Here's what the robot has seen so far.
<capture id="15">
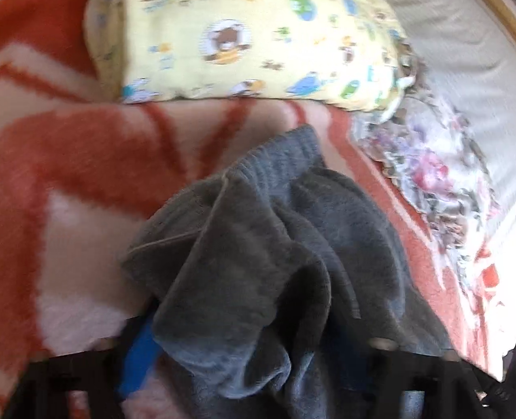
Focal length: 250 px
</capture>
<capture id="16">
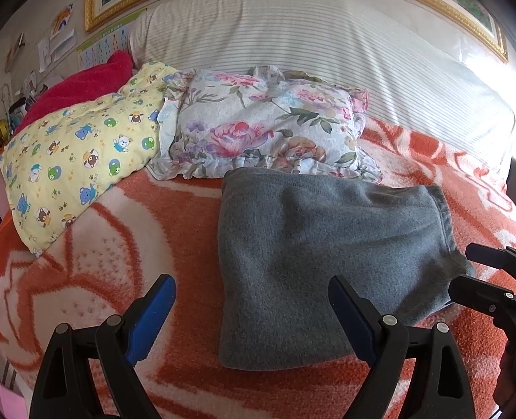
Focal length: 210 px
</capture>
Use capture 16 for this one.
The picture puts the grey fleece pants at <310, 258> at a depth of 18 cm.
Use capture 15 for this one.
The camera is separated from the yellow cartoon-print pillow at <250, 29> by 13 cm.
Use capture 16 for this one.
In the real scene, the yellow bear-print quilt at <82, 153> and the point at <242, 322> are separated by 34 cm, point to point.
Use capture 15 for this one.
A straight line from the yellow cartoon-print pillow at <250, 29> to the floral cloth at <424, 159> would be 31 cm long.
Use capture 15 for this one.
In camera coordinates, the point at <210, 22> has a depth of 11 cm.
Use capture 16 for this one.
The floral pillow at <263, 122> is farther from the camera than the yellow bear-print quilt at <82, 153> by 11 cm.
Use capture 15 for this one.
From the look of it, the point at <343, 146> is 26 cm from the camera.
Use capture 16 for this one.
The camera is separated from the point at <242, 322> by 14 cm.
